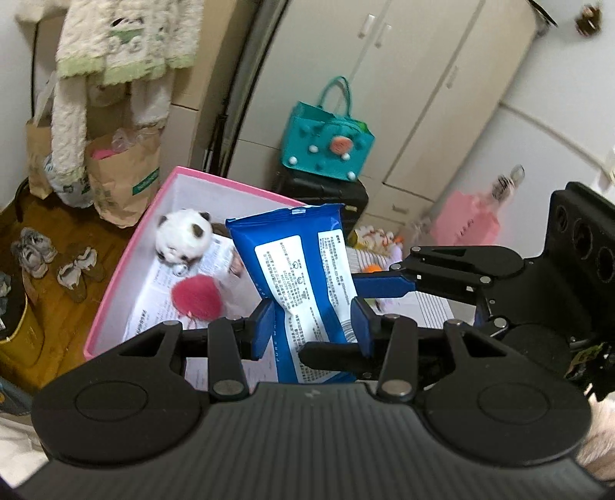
### What's the camera's distance to the blue wipes pack seen at 296,269?
A: 276 mm
B: 161 mm
B

### What's the camera's distance to the fluffy garment seen at 115,42?
A: 841 mm
B: 458 mm
B

### What's the camera's distance to the red fuzzy ball seen at 196,302?
A: 878 mm
B: 1485 mm
C: 307 mm
D: 519 mm
C

### What's the camera's distance to the white-and-brown plush toy seen at 185,239?
A: 321 mm
B: 73 mm
C: 153 mm
D: 671 mm
A

### What's the camera's distance to the pink box seen at 127,265?
A: 232 mm
B: 1036 mm
C: 629 mm
D: 382 mm
A

### What's the camera's distance to the teal bag seen at 327,146?
A: 451 mm
B: 916 mm
C: 1860 mm
B

### what depth is the spot at pixel 356,236 at
A: 1404 mm
B: 2321 mm
A

### distance from camera to the spot at pixel 302,287?
A: 338 mm
B: 160 mm
B

